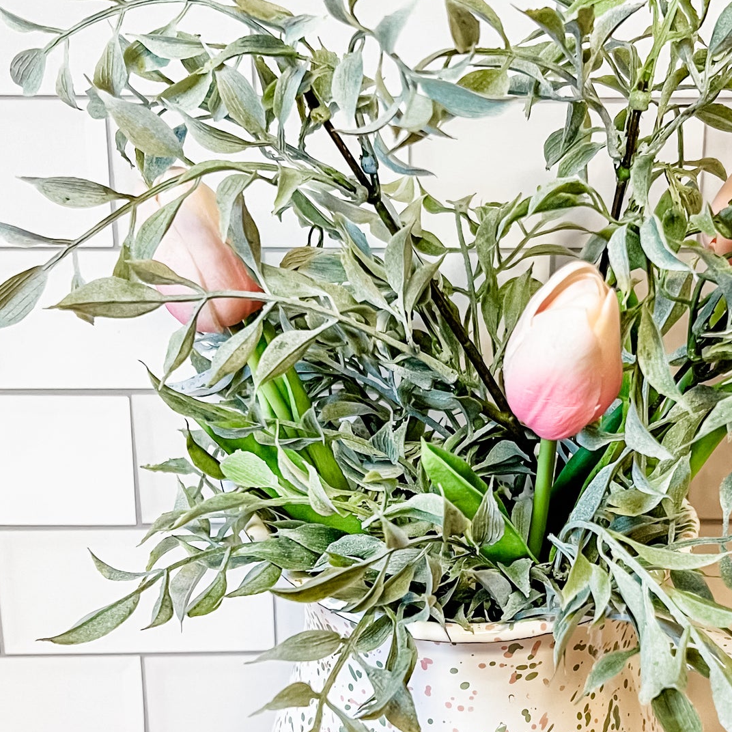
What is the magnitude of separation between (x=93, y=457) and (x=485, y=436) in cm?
30

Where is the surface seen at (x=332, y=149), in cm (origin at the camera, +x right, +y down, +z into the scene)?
(-2, -12, 69)

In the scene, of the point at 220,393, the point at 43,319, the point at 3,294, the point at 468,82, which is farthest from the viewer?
the point at 43,319

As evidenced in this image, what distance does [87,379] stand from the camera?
742 mm

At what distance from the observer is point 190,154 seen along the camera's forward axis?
69 centimetres

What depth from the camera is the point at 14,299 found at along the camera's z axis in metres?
0.47

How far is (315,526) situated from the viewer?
0.50 meters

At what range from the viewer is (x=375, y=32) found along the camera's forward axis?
0.38 m

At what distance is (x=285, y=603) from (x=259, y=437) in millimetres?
271

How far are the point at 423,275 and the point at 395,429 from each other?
109 millimetres

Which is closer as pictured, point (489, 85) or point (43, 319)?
point (489, 85)

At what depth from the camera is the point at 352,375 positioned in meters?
0.57

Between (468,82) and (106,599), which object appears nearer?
(468,82)

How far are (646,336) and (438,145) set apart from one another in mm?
286

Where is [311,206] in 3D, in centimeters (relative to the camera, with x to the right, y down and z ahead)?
(-2, -7, 53)

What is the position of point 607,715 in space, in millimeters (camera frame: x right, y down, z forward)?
(107, 156, 515)

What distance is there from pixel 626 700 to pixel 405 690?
0.13 metres

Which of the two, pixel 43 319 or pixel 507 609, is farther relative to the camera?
pixel 43 319

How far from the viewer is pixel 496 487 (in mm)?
542

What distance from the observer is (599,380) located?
426mm

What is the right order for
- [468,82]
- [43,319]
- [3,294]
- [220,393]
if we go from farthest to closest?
[43,319]
[220,393]
[3,294]
[468,82]

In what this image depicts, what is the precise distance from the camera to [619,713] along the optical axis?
521mm

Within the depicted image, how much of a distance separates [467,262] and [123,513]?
32cm
